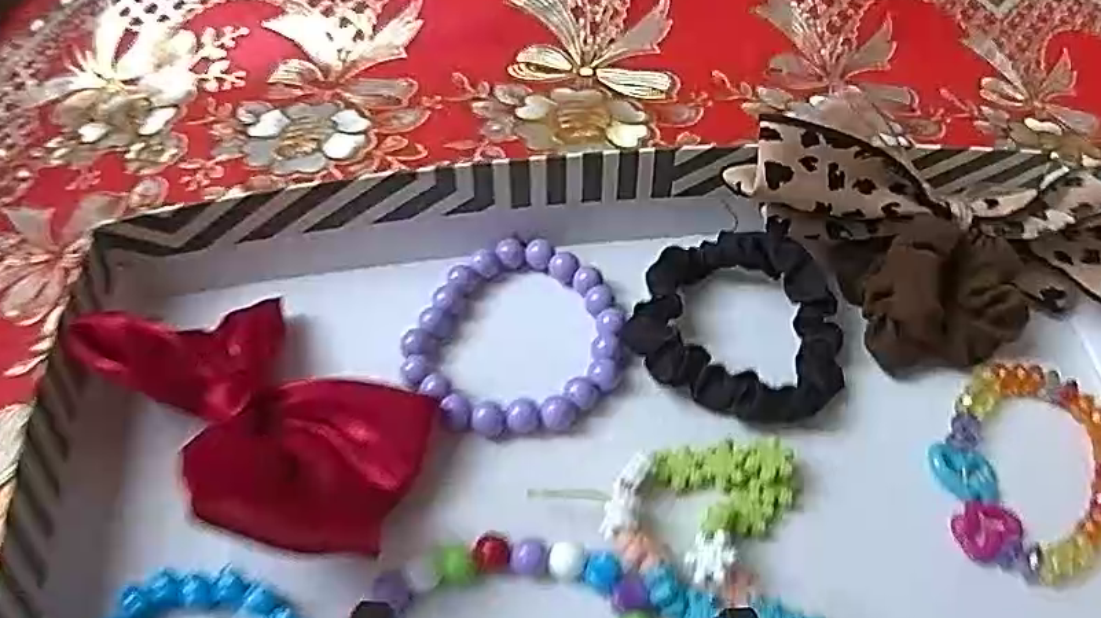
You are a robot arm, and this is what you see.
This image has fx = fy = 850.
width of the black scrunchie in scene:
6 cm
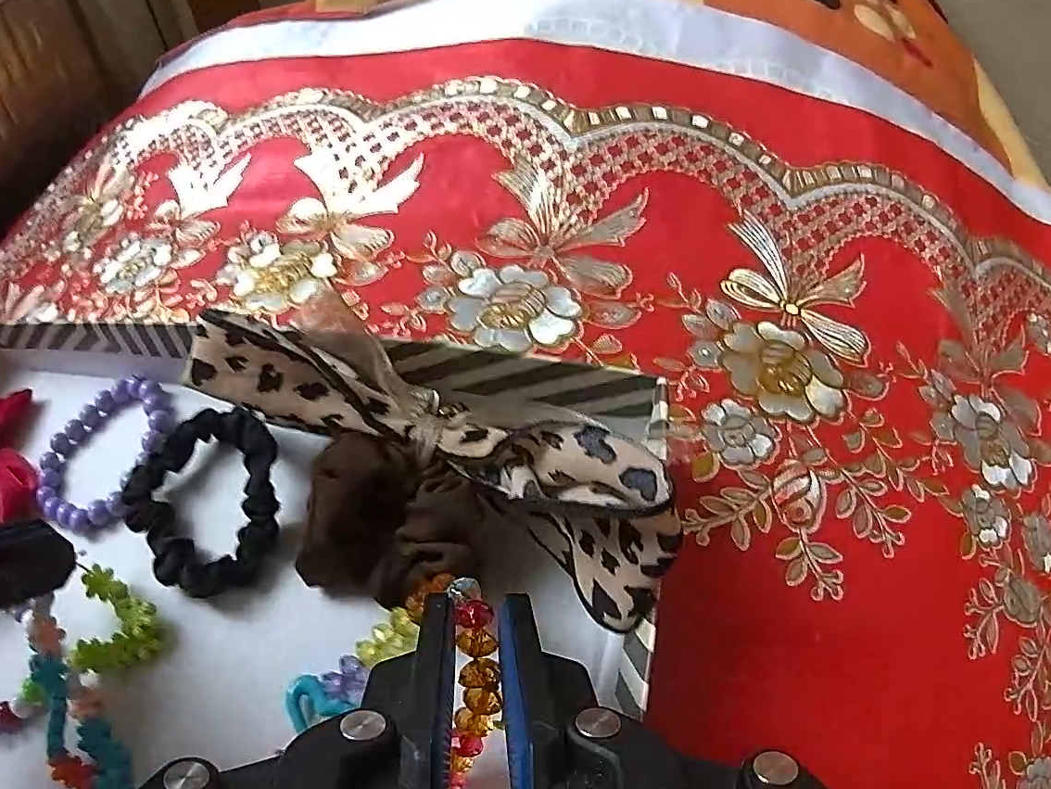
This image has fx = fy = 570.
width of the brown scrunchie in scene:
4 cm
